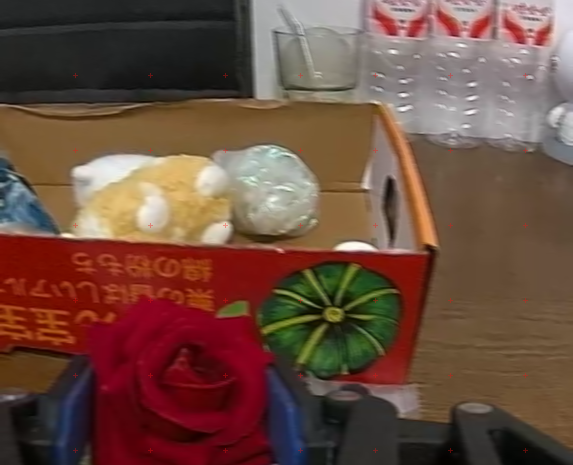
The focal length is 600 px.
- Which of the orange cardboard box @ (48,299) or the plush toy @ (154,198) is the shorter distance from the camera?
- the orange cardboard box
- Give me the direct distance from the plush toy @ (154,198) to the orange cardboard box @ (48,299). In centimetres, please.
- 8.3 centimetres
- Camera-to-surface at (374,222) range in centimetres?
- 40.3 centimetres
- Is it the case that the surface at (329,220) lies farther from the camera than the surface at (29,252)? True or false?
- true
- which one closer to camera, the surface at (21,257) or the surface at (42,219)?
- the surface at (21,257)
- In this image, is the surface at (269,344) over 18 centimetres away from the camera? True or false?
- true
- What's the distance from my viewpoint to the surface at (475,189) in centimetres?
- 48.0 centimetres
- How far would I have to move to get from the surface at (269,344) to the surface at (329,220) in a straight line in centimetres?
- 17.6 centimetres
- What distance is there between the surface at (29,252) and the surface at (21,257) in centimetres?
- 0.5 centimetres
